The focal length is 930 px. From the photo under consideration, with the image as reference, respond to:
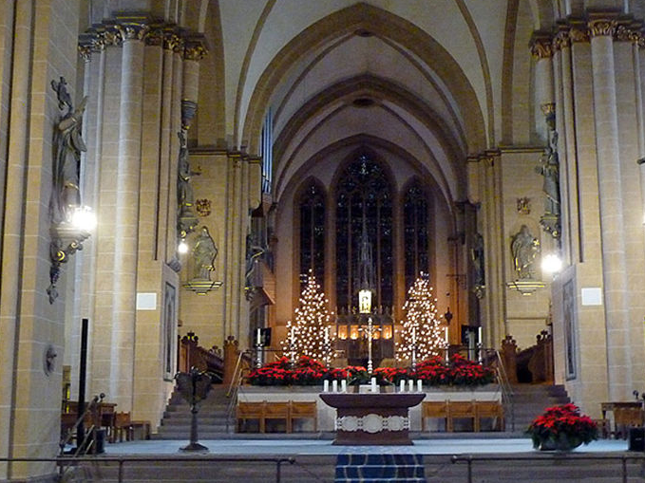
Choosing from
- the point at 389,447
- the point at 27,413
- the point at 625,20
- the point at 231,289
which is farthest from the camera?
the point at 231,289

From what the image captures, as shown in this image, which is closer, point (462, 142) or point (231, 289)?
point (231, 289)

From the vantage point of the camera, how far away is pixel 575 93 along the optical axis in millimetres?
18261

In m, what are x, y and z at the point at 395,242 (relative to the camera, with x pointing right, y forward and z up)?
(3.52, 44.76, -0.05)

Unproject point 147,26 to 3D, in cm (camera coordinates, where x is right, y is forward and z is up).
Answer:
(-344, 1862, 425)

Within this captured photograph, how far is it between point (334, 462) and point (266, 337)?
687 inches

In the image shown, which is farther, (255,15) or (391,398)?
(255,15)

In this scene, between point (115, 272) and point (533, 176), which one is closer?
point (115, 272)

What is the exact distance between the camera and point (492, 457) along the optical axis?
10.4 meters

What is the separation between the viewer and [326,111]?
127 ft

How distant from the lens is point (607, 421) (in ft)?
56.2

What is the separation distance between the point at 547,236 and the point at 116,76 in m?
13.3

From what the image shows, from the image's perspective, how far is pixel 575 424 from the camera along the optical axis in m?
12.3

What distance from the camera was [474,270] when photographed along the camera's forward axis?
32181 mm

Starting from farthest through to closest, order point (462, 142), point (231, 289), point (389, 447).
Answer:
point (462, 142) → point (231, 289) → point (389, 447)

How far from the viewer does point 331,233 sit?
45165mm

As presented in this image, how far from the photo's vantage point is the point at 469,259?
3514 cm

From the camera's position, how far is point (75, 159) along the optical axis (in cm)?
1212

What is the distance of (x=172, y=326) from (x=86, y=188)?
11.0ft

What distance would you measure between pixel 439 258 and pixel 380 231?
10.7 ft

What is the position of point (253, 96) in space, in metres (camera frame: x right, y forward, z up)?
(-2.13, 28.90, 4.47)

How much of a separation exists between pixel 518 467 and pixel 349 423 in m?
4.36

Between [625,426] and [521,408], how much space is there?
3.63 metres
